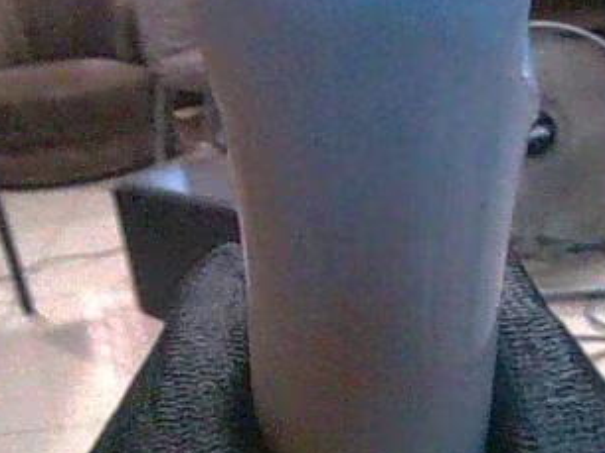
<question>Check whether the distance from the camera to point (528, 303) is below 41 millimeters.
(a) No
(b) Yes</question>
<answer>a</answer>
<question>What distance separates point (404, 368) from the camera?
(a) 91 millimeters
(b) 146 millimeters
(c) 57 millimeters</question>
<answer>c</answer>
<question>distance from camera to point (439, 436)?
(a) 39 millimeters
(b) 59 millimeters</question>
<answer>b</answer>
